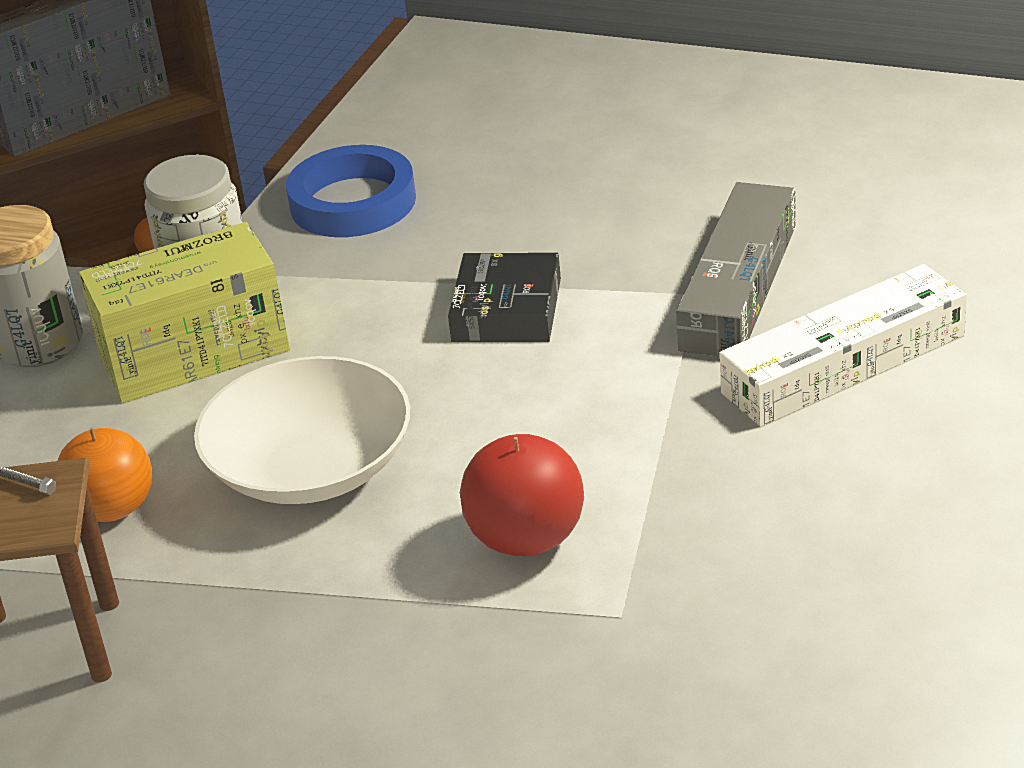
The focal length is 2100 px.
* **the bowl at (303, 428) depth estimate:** 1.5 meters
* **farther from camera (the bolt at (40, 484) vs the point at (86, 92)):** the point at (86, 92)
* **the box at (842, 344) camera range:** 1.5 meters
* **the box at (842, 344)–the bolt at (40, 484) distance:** 0.6 meters
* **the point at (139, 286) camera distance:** 1.5 meters
